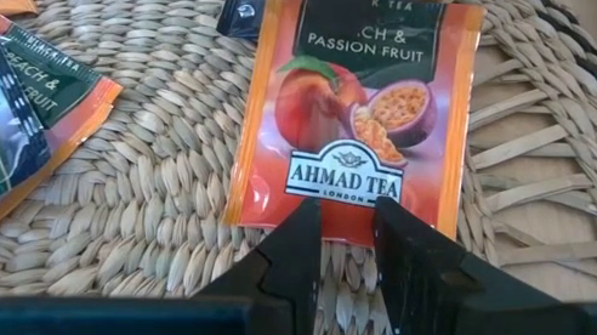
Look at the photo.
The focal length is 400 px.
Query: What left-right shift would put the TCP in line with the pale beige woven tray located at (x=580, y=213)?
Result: Right: 6.5 cm.
